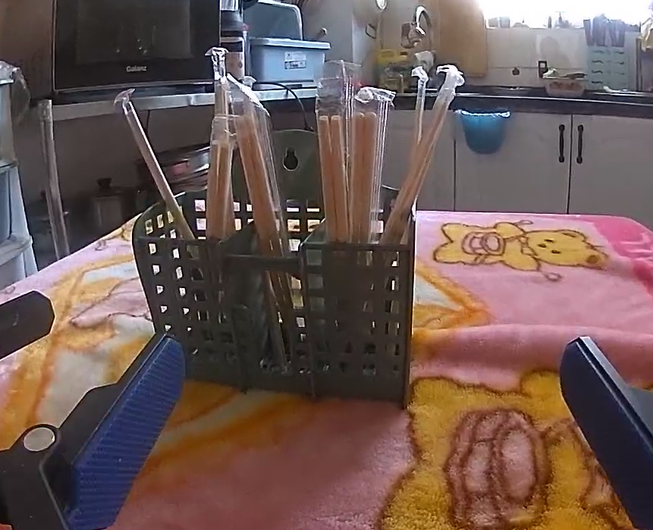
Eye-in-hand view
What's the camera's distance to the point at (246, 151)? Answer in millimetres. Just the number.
228

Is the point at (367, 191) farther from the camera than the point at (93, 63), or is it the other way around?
point at (93, 63)

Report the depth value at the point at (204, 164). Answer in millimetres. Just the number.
1150

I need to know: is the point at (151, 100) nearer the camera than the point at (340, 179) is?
Nope.

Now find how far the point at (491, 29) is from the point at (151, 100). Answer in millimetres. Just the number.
1615

